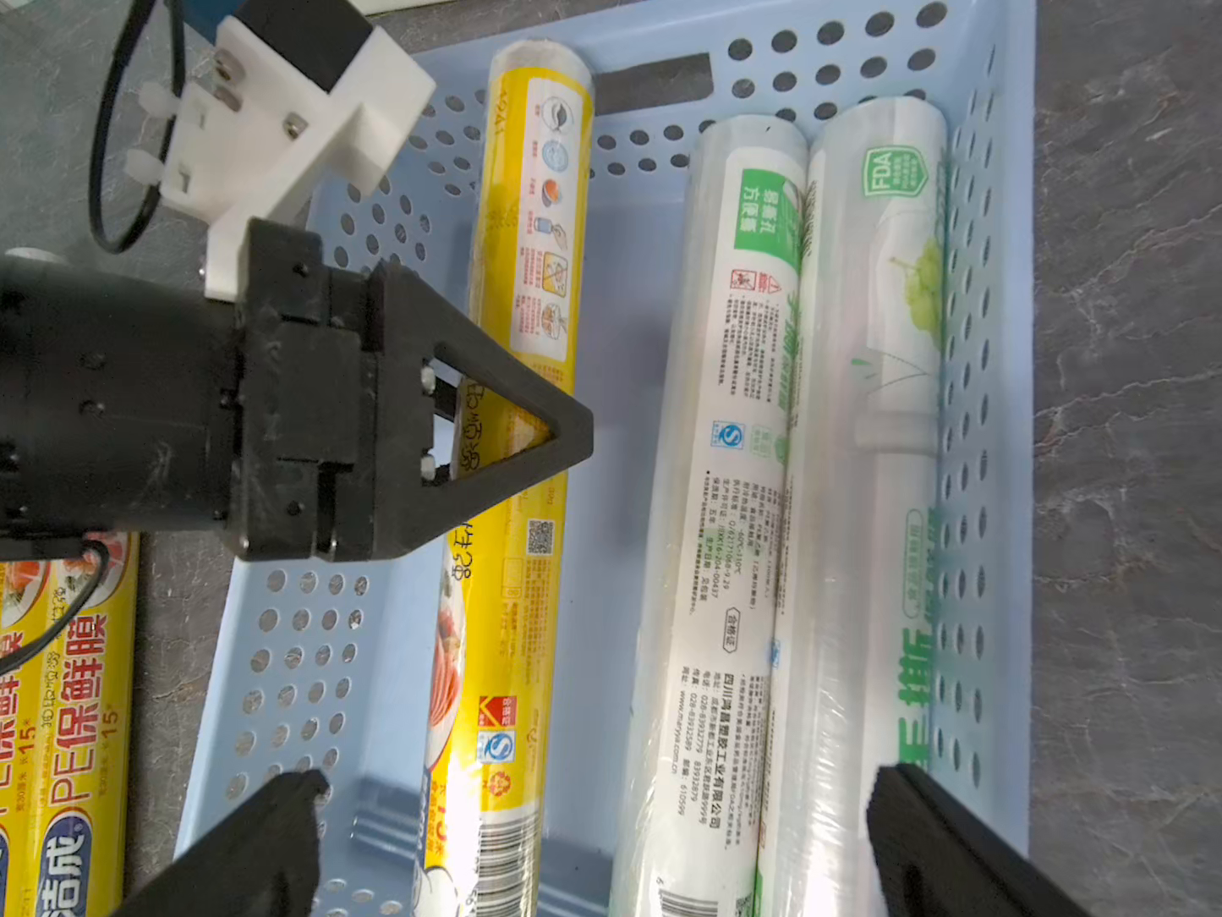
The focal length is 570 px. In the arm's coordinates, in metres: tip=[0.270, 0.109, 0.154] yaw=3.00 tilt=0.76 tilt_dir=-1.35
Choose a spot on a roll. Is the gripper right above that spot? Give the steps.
Roll: pixel (689, 812)
Going straight down, the gripper lands at: (690, 734)
Gap right in the picture ~ -0.001 m
Gap up in the picture ~ -0.022 m
Picture right, in the arm's axes = (cos(yaw), sin(yaw)) = (cos(3.00), sin(3.00)) = (-0.990, 0.141)
Picture up, in the arm's axes = (-sin(yaw), cos(yaw)) = (-0.141, -0.990)
Move = gap right * picture right + gap up * picture up = -0.001 * (-0.990, 0.141) + (-0.022) * (-0.141, -0.990) = (0.004, 0.022) m
New position = tip + move = (0.270, 0.109) + (0.004, 0.022) = (0.274, 0.131) m
Distance to move = sqrt(0.004**2 + 0.022**2) = 0.022 m
Lined up (within 0.02 m)? 0.022 >= 0.02, so no
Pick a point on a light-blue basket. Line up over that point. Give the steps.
Light-blue basket: pixel (323, 664)
Going straight down, the gripper lands at: (690, 734)
Gap right in the picture ~ -0.165 m
Gap up in the picture ~ 0.017 m
Picture right, in the arm's axes = (cos(yaw), sin(yaw)) = (cos(3.00), sin(3.00)) = (-0.990, 0.141)
Picture up, in the arm's axes = (-sin(yaw), cos(yaw)) = (-0.141, -0.990)
Move = gap right * picture right + gap up * picture up = -0.165 * (-0.990, 0.141) + 0.017 * (-0.141, -0.990) = (0.161, -0.040) m
New position = tip + move = (0.270, 0.109) + (0.161, -0.040) = (0.431, 0.069) m
Distance to move = sqrt(0.161**2 + (-0.040)**2) = 0.166 m
Lined up to begin with (within 0.02 m)? 0.166 >= 0.02, so no
